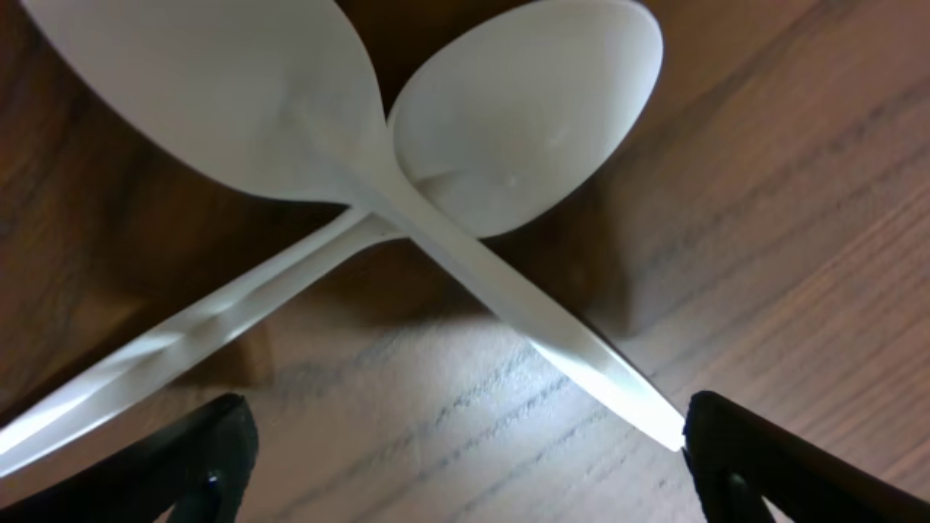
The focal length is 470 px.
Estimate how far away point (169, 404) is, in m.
0.11
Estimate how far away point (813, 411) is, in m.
0.13
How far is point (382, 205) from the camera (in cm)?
9.7
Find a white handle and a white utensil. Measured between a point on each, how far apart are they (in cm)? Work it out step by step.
White handle: at (172, 347), depth ≈ 10.3 cm
White utensil: at (605, 361), depth ≈ 11.4 cm
Difference across the image ≈ 9.9 cm
Depth difference = 11.4 - 10.3 = 1.1 cm
Total distance = √(difference across the image² + depth difference²) = √(9.9² + 1.1²) = 10.0 cm
